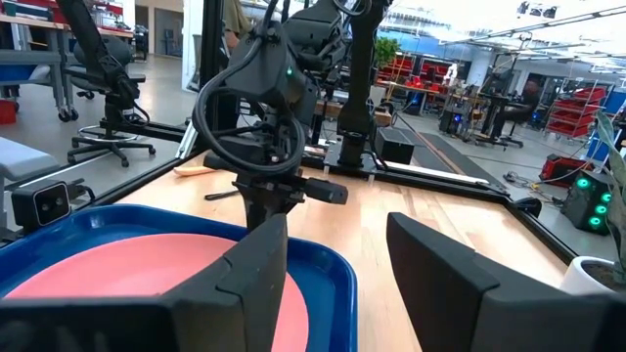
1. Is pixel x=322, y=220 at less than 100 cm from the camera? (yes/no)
Yes
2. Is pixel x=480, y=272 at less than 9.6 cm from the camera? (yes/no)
Yes
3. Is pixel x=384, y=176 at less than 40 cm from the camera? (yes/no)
No
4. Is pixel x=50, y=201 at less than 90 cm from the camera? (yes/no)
Yes
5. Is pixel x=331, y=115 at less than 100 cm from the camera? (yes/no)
No
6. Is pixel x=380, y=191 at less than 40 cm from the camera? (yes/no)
No
